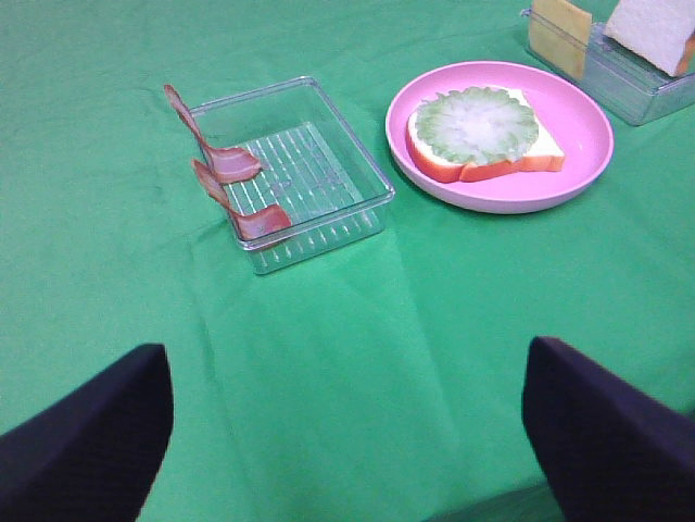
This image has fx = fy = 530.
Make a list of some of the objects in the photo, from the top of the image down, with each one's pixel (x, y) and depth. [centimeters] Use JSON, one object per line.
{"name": "white bread slice", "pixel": [662, 32], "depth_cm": 59.3}
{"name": "clear plastic tray", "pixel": [621, 81], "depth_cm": 54.6}
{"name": "pink plate", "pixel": [578, 124], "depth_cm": 53.4}
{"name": "white bread slice", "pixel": [545, 153], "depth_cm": 49.7}
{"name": "clear plastic tray", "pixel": [333, 195], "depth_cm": 50.2}

